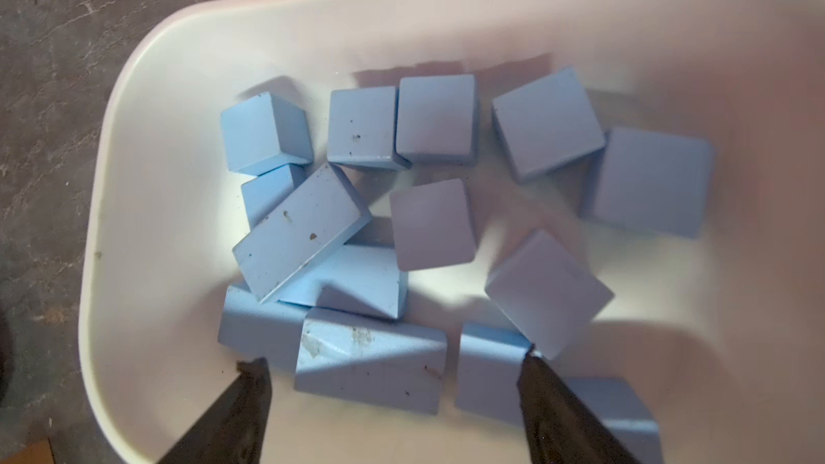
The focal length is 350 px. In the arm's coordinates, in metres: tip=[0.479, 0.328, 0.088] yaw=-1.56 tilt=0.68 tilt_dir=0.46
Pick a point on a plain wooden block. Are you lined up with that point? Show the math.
Plain wooden block: at (542, 286)
Where the gripper would land, going straight down: (434, 334)
Offset right in the image: about 0.041 m
Offset up in the image: about 0.022 m
Image right, in the arm's axes = (cos(yaw), sin(yaw)) = (cos(-1.56), sin(-1.56)) = (0.011, -1.000)
Image up, in the arm's axes = (-sin(yaw), cos(yaw)) = (1.000, 0.011)
Move = offset right * image right + offset up * image up = 0.041 * (0.011, -1.000) + 0.022 * (1.000, 0.011) = (0.022, -0.041) m
Goal = tip + move = (0.479, 0.328) + (0.022, -0.041) = (0.501, 0.287) m
Length of the move = sqrt(0.022^2 + (-0.041)^2) = 0.047 m
Lined up (within 0.02 m)? 0.047 >= 0.02, so no
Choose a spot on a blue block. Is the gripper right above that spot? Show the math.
Blue block: at (367, 361)
Where the gripper would land, going straight down: (434, 334)
Offset right in the image: about -0.026 m
Offset up in the image: about -0.011 m
Image right, in the arm's axes = (cos(yaw), sin(yaw)) = (cos(-1.56), sin(-1.56)) = (0.011, -1.000)
Image up, in the arm's axes = (-sin(yaw), cos(yaw)) = (1.000, 0.011)
Move = offset right * image right + offset up * image up = -0.026 * (0.011, -1.000) + (-0.011) * (1.000, 0.011) = (-0.011, 0.026) m
Goal = tip + move = (0.479, 0.328) + (-0.011, 0.026) = (0.468, 0.354) m
Length of the move = sqrt((-0.011)^2 + 0.026^2) = 0.028 m
Lined up (within 0.02 m)? 0.028 >= 0.02, so no
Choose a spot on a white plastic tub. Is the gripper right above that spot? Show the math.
White plastic tub: at (720, 38)
Where the gripper would land, going straight down: (434, 334)
Offset right in the image: about 0.092 m
Offset up in the image: about 0.091 m
Image right, in the arm's axes = (cos(yaw), sin(yaw)) = (cos(-1.56), sin(-1.56)) = (0.011, -1.000)
Image up, in the arm's axes = (-sin(yaw), cos(yaw)) = (1.000, 0.011)
Move = offset right * image right + offset up * image up = 0.092 * (0.011, -1.000) + 0.091 * (1.000, 0.011) = (0.092, -0.091) m
Goal = tip + move = (0.479, 0.328) + (0.092, -0.091) = (0.571, 0.237) m
Length of the move = sqrt(0.092^2 + (-0.091)^2) = 0.129 m
Lined up (within 0.02 m)? 0.129 >= 0.02, so no
